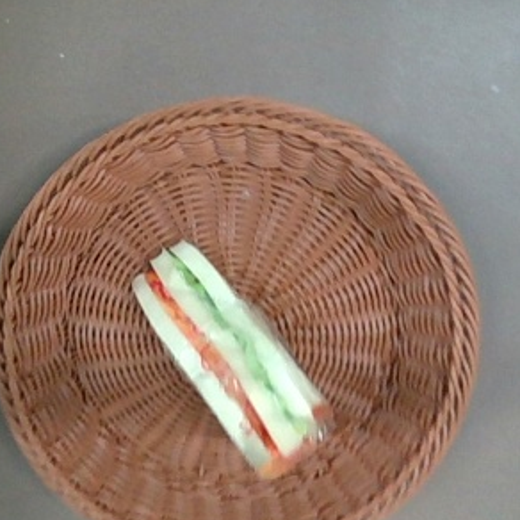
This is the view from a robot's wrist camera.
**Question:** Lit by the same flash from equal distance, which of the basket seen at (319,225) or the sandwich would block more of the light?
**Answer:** The basket.

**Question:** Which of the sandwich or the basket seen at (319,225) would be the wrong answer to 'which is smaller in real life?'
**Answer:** The basket.

